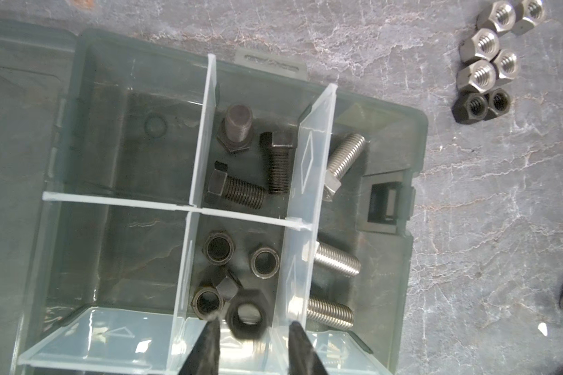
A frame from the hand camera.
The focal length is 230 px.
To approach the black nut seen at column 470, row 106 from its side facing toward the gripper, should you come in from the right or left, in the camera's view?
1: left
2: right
1: left

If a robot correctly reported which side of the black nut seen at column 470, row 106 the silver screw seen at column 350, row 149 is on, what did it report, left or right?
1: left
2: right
1: left

